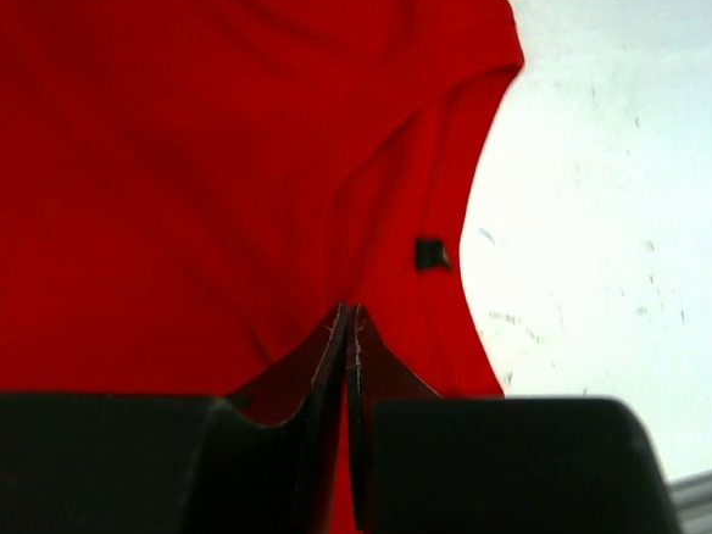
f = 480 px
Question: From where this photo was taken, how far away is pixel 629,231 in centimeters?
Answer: 24.1 centimetres

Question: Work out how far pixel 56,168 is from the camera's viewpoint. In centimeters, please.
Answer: 18.0 centimetres

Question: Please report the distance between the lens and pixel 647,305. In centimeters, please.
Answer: 25.7 centimetres

